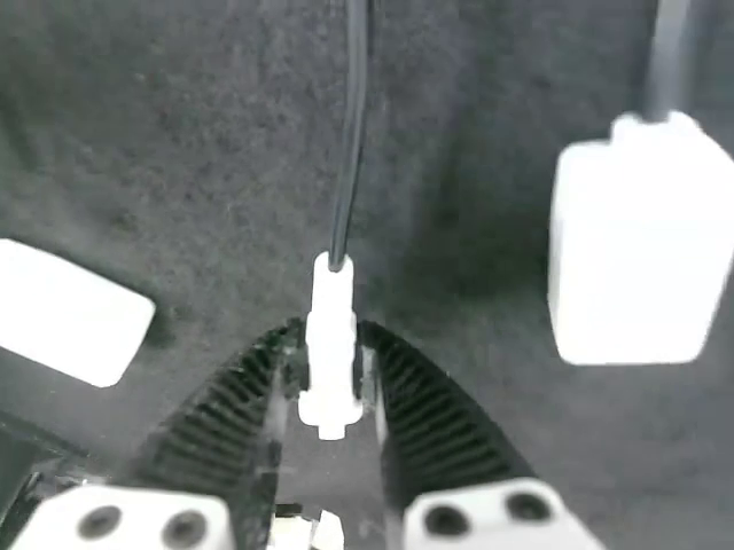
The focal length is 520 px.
Please tell me the depth of the white plug at 334,303 as seen from the camera. Answer: 121 mm
Say how far pixel 710,105 is from pixel 60,329. Answer: 178 mm
Pixel 491,368 — depth? Answer: 165 mm
Quick one: depth of pixel 312,134? Answer: 116 mm
